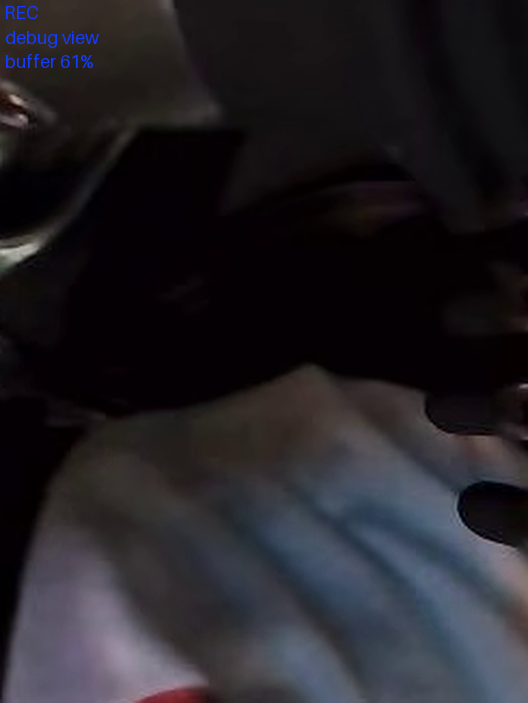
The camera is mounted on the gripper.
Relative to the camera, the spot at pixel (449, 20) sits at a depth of five centimetres.
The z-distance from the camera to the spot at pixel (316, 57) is seven centimetres.
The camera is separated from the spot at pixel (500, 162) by six centimetres.
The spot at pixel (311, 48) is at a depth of seven centimetres.
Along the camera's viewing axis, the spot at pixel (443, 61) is six centimetres out.
